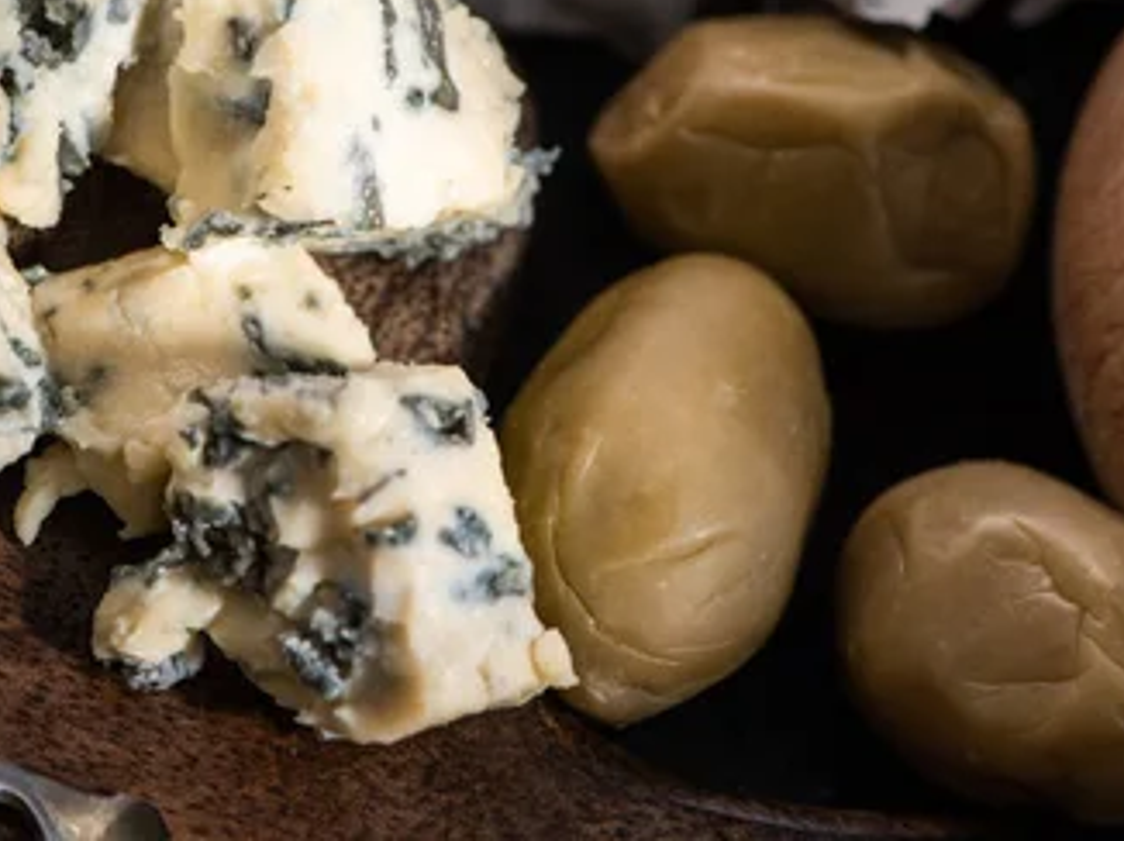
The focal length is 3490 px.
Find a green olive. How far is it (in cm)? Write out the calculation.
Position in the image: (670, 480)
Endpoints: (625, 722), (708, 256)
Size in pixels = √((708 - 625)² + (722 - 256)²) = 473 px
Actual size ≈ 2.8 cm
Depth = focal length × actual size / size in pixels = 3490 × 2.8 / 473 = 20.7 cm
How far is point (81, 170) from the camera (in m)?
0.203
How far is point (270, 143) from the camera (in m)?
0.195
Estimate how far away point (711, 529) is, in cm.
20.2
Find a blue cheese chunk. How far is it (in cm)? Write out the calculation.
Position in the image: (343, 556)
Endpoints: (170, 518), (563, 642)
Size in pixels = √((563 - 170)² + (642 - 518)²) = 412 px
Actual size ≈ 2.2 cm
Depth = focal length × actual size / size in pixels = 3490 × 2.2 / 412 = 18.6 cm
